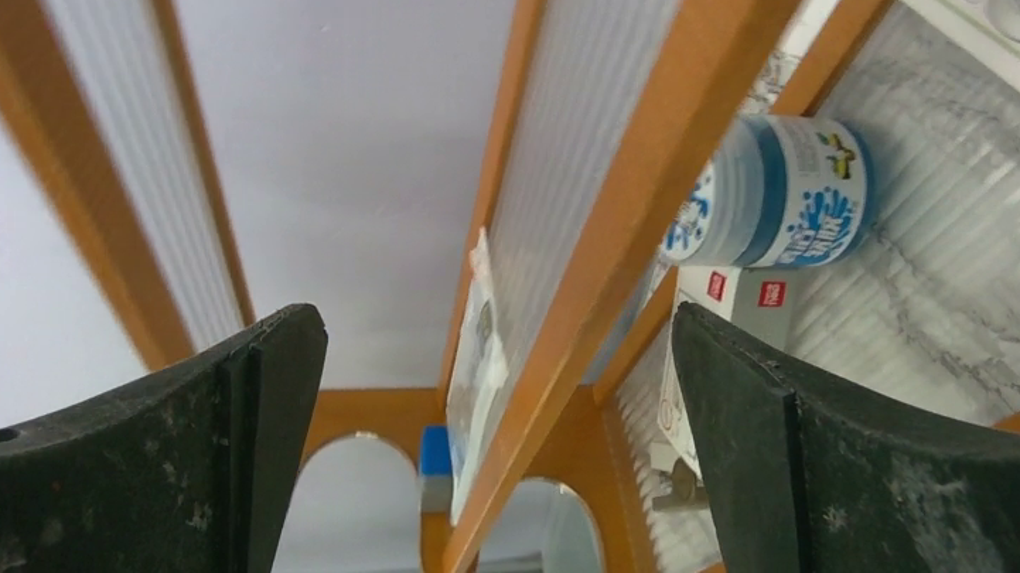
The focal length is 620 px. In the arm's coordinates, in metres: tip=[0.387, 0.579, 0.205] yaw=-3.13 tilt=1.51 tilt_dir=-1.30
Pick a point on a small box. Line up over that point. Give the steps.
Small box: pixel (749, 296)
Spot straight below the gripper: (594, 321)
Gap right in the picture: about -0.097 m, ignoring height (the point only appears right of the landing spot because of the viewpoint)
Gap up in the picture: about 0.047 m
Picture right, in the arm's axes = (cos(yaw), sin(yaw)) = (cos(-3.13), sin(-3.13)) = (-1.000, -0.012)
Picture up, in the arm's axes = (-sin(yaw), cos(yaw)) = (0.012, -1.000)
Move = gap right * picture right + gap up * picture up = -0.097 * (-1.000, -0.012) + 0.047 * (0.012, -1.000) = (0.098, -0.046) m
Goal = tip + move = (0.387, 0.579) + (0.098, -0.046) = (0.485, 0.533) m
Distance to move = sqrt(0.098^2 + (-0.046)^2) = 0.108 m
Lined up to begin with (within 0.02 m)? 0.108 >= 0.02, so no
